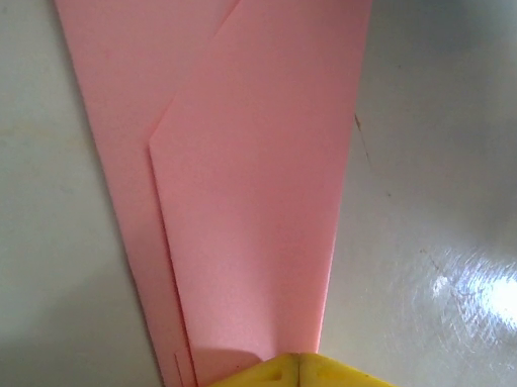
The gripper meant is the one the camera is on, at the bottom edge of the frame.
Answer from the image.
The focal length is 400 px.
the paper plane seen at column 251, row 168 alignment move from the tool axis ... left: 10 mm / up: 47 mm
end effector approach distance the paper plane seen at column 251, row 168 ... 13 mm
